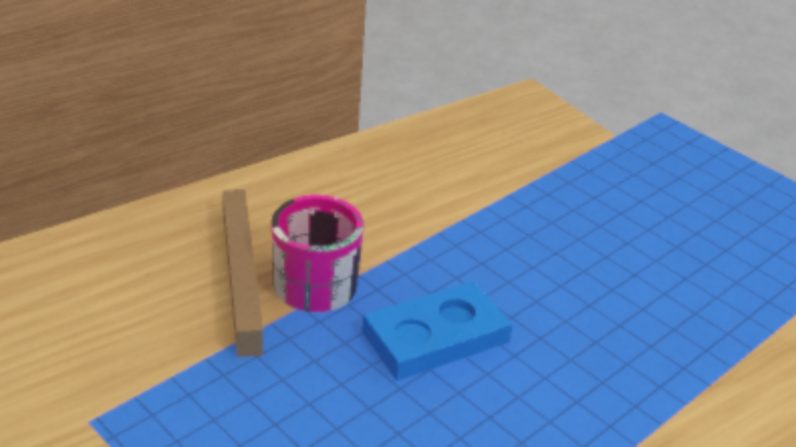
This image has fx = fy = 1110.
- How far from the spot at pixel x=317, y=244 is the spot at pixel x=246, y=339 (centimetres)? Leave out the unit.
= 10
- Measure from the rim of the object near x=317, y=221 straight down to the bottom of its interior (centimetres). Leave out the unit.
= 5
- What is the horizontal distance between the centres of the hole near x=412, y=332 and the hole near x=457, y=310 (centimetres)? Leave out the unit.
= 4
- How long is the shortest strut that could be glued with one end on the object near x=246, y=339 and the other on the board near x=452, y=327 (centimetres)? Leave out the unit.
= 6
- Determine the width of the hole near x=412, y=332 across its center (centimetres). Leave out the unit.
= 2
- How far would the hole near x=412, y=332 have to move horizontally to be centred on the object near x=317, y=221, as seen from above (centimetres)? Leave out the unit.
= 9
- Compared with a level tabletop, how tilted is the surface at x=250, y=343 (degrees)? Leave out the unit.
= 90
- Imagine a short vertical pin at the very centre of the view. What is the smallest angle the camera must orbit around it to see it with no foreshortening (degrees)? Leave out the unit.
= 37
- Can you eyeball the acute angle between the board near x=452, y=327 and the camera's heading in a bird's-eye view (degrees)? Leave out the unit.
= 58
